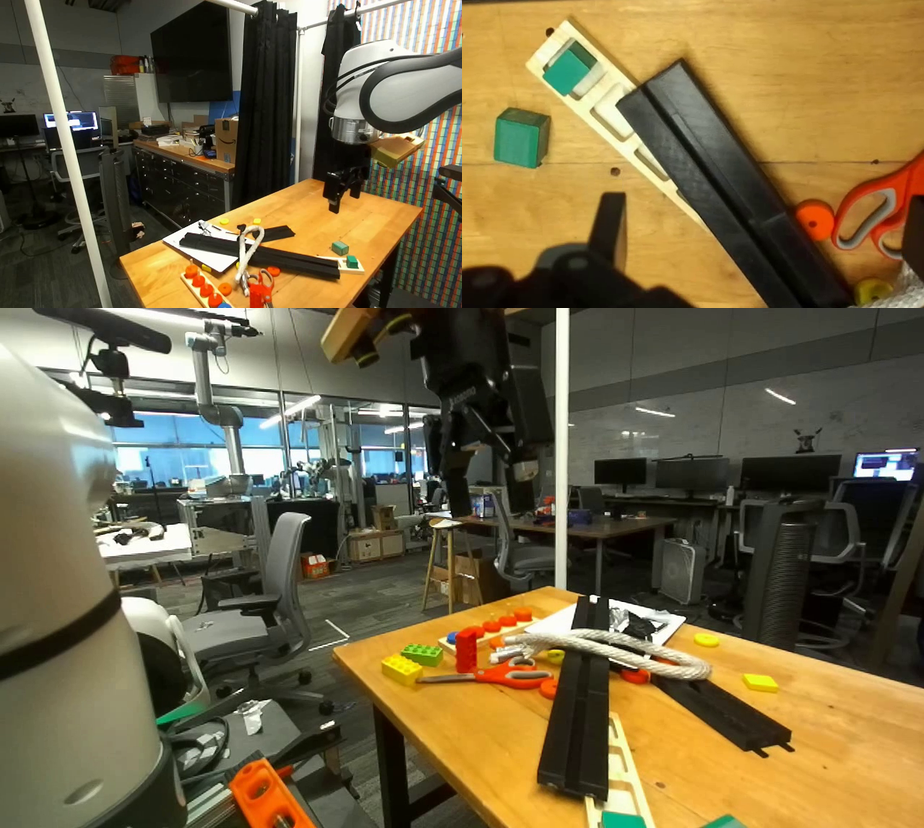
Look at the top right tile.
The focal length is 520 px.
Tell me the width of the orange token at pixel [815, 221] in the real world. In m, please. 0.029
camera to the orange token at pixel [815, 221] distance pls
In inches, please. 17.6
